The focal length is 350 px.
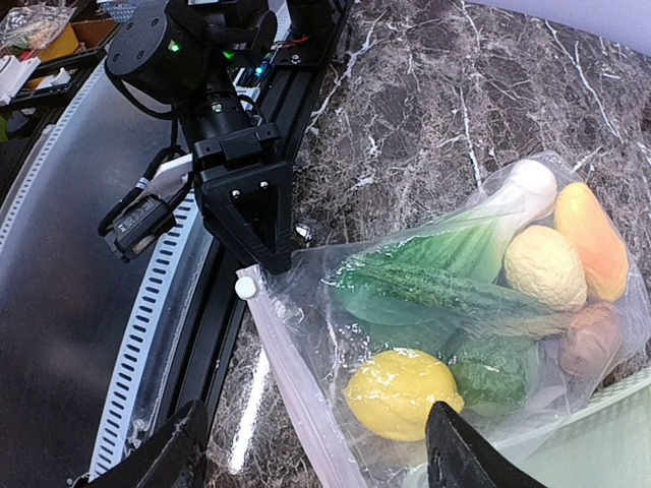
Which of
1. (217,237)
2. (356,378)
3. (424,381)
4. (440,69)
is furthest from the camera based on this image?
(440,69)

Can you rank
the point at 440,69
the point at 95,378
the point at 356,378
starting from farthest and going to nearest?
1. the point at 440,69
2. the point at 95,378
3. the point at 356,378

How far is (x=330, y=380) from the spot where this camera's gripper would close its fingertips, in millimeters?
198

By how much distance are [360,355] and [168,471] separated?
0.760 feet

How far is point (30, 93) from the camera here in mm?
553

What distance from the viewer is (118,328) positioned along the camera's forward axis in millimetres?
330

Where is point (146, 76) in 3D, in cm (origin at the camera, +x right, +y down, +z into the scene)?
(-11.4, -11.3, 19.7)

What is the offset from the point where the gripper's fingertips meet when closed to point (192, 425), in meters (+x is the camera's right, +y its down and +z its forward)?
(-0.034, -0.003, -0.012)

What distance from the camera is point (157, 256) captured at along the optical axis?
35.7 cm

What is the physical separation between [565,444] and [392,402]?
189mm

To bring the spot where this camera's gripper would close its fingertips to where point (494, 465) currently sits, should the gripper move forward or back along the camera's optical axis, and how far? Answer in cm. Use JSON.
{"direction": "back", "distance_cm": 3.6}

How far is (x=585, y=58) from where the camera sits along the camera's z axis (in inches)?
15.63

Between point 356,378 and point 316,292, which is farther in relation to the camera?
point 316,292

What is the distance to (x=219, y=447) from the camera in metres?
0.27

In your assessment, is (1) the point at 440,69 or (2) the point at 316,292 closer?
(2) the point at 316,292

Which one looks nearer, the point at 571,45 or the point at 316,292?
the point at 316,292

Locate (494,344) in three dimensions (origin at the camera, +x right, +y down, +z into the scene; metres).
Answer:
(0.133, 0.074, 0.229)

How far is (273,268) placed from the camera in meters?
0.25

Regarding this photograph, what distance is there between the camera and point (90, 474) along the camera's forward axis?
0.27 meters

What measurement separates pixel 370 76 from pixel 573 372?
405mm

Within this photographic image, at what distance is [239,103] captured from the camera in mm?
266

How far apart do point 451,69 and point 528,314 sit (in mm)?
341

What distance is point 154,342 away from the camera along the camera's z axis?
1.048 ft

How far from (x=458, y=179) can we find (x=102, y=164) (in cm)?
47.1

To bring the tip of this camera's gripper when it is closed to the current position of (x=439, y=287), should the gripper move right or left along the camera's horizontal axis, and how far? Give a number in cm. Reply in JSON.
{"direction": "right", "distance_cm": 8.8}

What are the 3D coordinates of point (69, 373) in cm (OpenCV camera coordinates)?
(-28.6, 14.9, 31.6)

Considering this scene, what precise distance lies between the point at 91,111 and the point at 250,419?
55.8 cm
